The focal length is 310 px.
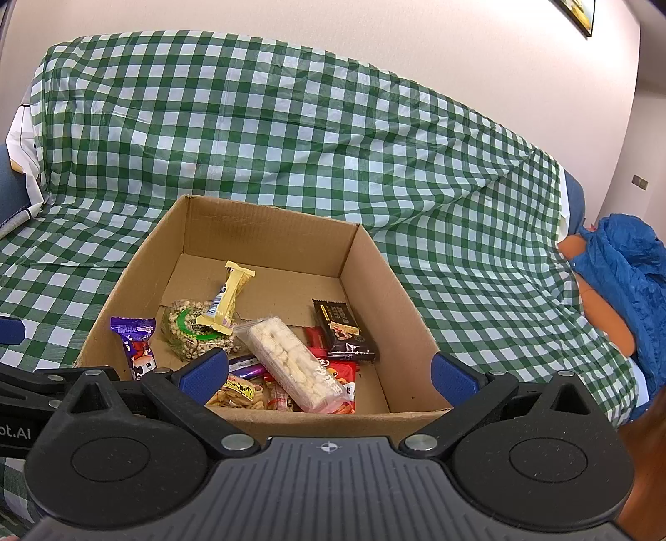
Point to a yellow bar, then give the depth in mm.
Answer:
[229,297], 309 mm

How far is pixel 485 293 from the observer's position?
69.7cm

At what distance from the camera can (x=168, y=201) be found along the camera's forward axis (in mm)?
612

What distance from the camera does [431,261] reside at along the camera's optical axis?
75.3cm

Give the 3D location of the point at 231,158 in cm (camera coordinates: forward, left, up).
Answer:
(64.2, 22.1, 27.2)

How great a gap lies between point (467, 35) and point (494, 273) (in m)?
0.859

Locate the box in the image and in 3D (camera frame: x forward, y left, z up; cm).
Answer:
(137,266), at (22.4, 16.0, 1.1)

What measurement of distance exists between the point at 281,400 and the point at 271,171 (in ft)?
1.845

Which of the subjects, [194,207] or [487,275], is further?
[487,275]

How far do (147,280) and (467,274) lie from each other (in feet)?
2.378

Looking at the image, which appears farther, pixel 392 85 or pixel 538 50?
pixel 538 50

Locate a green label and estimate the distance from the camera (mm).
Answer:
(191, 328), 275 mm

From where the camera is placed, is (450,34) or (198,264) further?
(450,34)

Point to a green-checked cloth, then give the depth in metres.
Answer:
(291, 125), 0.657 metres

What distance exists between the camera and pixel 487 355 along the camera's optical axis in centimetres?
47.8

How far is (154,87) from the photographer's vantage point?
530 millimetres

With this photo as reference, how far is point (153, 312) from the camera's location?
11.50 inches

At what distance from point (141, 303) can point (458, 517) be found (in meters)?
0.279

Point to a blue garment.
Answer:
(624, 266)

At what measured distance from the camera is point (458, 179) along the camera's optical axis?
75.4 cm

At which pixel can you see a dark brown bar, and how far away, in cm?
[343, 335], 34.2 cm

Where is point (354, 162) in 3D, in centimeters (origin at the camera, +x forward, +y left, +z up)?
(72.3, -5.9, 28.6)

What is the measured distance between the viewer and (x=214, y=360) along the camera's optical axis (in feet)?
0.379
